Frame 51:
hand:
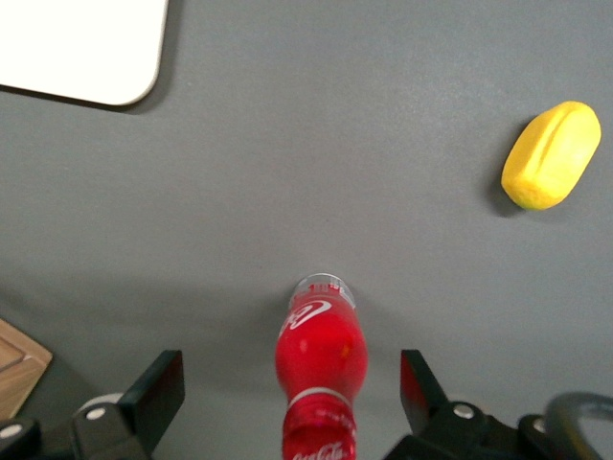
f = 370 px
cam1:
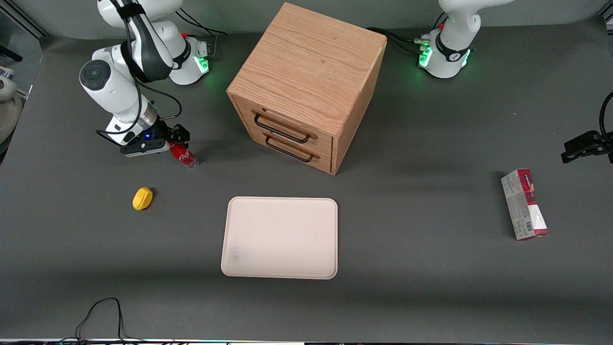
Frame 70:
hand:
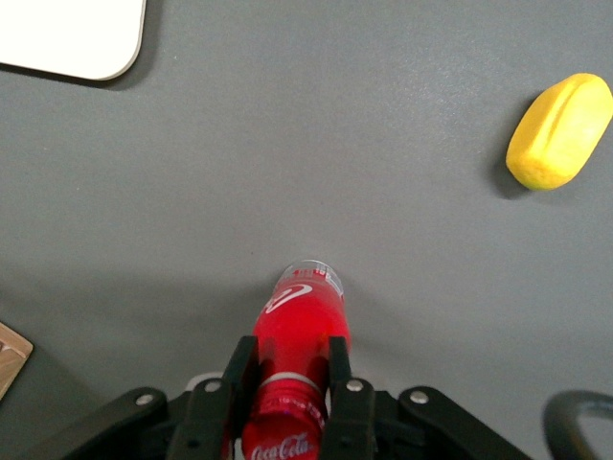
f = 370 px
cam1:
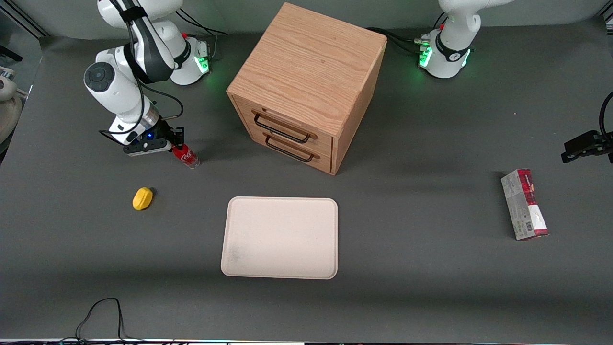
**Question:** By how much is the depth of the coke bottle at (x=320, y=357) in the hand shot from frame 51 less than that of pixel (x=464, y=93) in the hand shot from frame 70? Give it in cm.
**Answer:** 10.0

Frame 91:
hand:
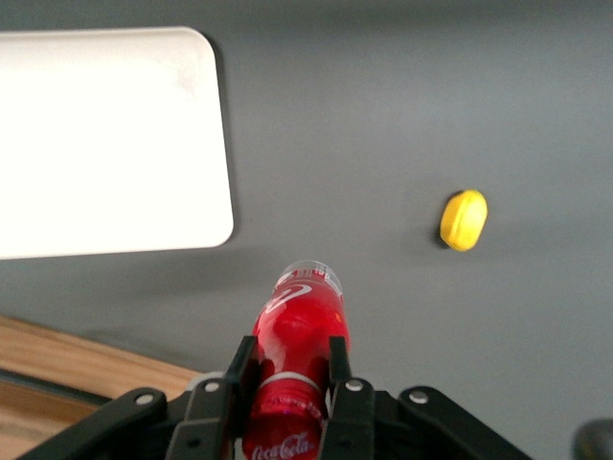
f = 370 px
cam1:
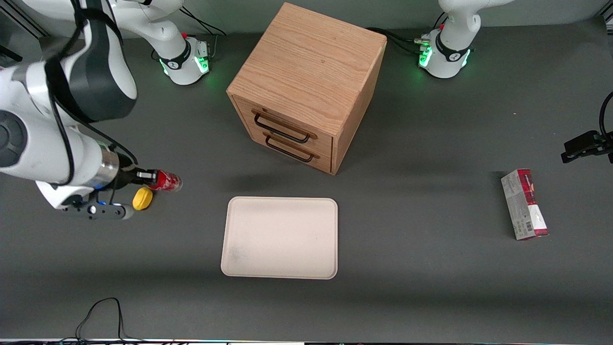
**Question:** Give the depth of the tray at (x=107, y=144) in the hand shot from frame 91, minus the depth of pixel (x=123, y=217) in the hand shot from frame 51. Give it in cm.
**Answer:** 14.6

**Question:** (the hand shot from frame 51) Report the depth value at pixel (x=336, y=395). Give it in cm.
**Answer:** 14.8

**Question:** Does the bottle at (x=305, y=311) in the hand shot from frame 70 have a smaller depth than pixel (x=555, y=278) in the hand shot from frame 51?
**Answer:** yes

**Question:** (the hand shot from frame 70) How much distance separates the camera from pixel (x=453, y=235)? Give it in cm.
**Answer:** 28.7

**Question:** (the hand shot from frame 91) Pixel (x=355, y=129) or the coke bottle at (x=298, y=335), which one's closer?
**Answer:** coke bottle at (x=298, y=335)

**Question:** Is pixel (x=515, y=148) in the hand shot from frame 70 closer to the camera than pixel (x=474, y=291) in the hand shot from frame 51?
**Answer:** yes

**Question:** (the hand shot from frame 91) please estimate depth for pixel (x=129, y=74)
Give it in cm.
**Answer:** 42.9

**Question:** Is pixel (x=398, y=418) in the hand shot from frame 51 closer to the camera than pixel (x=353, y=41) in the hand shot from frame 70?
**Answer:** no

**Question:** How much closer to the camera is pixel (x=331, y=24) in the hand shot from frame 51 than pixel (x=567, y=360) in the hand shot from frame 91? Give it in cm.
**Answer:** 31.7

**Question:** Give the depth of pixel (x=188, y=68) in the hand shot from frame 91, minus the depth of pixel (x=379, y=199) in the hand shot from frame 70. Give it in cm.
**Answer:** 14.6

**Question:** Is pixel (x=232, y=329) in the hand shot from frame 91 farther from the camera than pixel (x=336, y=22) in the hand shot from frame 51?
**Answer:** yes

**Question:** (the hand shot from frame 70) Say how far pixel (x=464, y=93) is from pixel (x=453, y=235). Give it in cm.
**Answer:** 10.8

